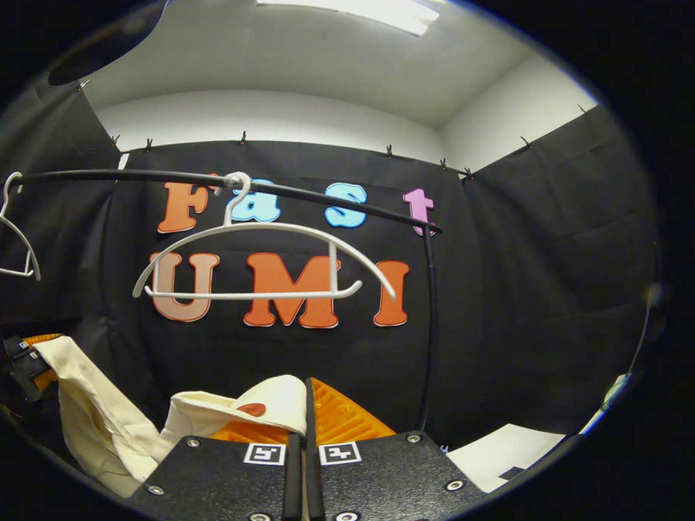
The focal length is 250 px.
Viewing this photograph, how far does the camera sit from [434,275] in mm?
525

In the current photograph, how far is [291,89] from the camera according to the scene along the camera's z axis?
160.7 centimetres

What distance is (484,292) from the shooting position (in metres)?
1.207

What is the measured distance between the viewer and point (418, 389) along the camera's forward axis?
98.3 cm

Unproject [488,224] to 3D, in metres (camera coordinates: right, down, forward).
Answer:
(0.863, -0.246, 1.257)

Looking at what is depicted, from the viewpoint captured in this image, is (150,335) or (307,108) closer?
(150,335)

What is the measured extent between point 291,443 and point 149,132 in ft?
6.305

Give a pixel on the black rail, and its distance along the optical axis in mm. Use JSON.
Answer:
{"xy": [237, 182], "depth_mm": 313}

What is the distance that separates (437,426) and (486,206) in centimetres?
145.4

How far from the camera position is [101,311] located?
0.572 meters

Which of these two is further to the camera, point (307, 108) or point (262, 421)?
point (307, 108)

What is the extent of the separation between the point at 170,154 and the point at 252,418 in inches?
55.16

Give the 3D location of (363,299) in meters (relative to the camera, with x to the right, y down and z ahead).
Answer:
(0.072, 0.189, 1.038)

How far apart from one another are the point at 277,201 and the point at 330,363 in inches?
32.90

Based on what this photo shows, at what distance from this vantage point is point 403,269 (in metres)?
1.164

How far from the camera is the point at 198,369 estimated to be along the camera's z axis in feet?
2.442

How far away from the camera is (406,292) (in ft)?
3.684

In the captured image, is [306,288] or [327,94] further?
[327,94]
